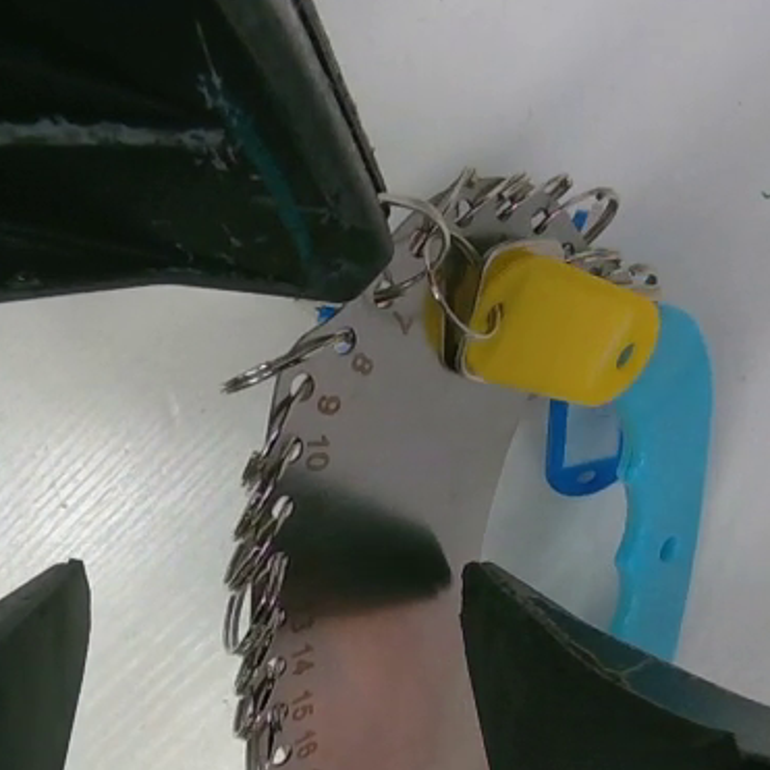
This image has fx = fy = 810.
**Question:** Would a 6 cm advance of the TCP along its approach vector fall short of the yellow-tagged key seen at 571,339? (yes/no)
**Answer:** no

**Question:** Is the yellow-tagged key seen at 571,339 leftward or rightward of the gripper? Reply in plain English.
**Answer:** To center on the yellow-tagged key seen at 571,339, the arm must translate right.

